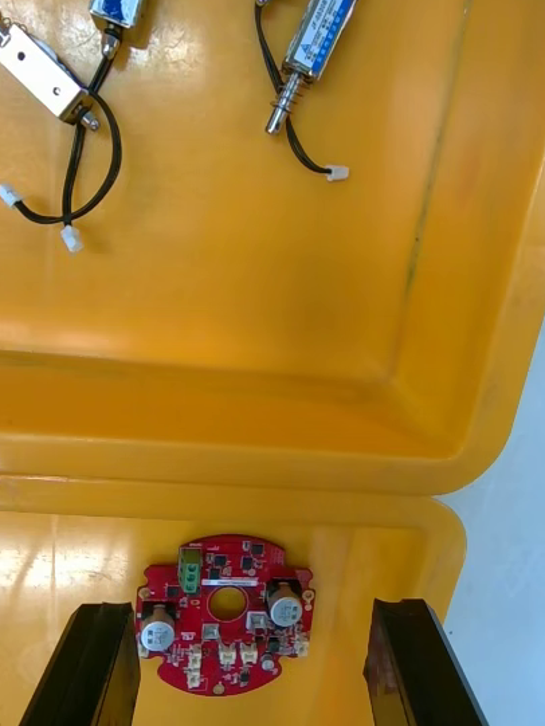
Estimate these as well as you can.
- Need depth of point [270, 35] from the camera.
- 195 mm
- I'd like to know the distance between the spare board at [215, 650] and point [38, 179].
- 237 mm
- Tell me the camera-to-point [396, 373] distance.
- 241 mm
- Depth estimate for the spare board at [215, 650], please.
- 268 mm
